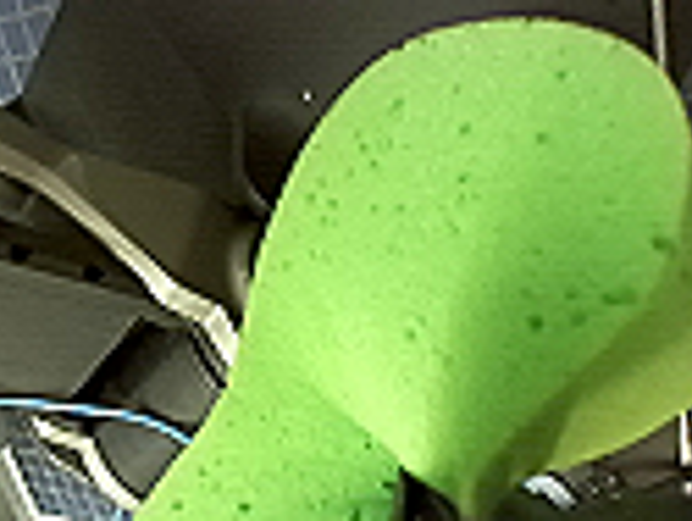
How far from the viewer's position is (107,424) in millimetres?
288

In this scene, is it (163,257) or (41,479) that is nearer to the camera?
(163,257)

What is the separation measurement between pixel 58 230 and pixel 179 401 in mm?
105

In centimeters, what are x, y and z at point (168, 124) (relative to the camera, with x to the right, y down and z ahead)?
(-13.2, -10.1, 36.5)

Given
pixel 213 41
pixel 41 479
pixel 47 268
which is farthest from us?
pixel 41 479

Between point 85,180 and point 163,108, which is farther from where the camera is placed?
point 163,108

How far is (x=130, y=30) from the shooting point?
0.36m

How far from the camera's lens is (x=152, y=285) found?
0.743 feet

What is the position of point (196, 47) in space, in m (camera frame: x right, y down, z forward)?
(-0.096, -0.138, 0.315)

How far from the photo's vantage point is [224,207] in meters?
0.27

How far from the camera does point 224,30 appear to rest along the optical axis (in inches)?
11.64

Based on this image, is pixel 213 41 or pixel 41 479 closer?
pixel 213 41

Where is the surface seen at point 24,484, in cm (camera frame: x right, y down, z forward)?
(-73.0, 51.1, 110.7)

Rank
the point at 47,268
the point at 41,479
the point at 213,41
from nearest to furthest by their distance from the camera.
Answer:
the point at 47,268 → the point at 213,41 → the point at 41,479

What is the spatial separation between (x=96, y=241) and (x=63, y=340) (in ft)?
0.19

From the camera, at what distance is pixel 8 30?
719mm

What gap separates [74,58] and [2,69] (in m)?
0.47

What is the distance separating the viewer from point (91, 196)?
238 mm

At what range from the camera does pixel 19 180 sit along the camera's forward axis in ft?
0.80

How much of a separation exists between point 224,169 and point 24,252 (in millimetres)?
154

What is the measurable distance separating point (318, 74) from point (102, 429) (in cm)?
24.4

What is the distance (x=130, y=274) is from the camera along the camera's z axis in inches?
9.11

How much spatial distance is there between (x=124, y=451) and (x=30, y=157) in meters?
0.17
